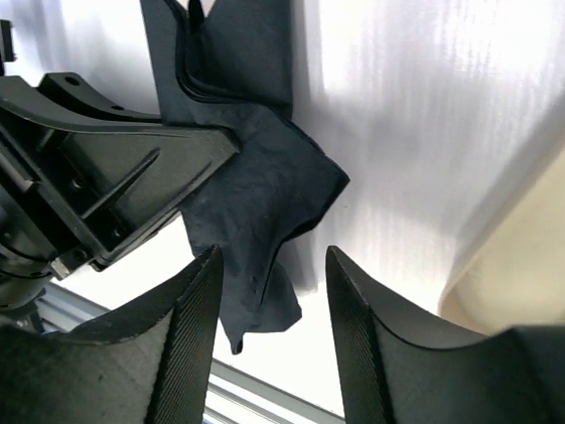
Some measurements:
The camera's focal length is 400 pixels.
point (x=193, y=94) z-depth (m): 0.161
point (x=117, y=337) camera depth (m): 0.066
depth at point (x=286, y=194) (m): 0.163
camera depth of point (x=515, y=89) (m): 0.129
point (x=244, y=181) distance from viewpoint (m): 0.166
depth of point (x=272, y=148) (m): 0.160
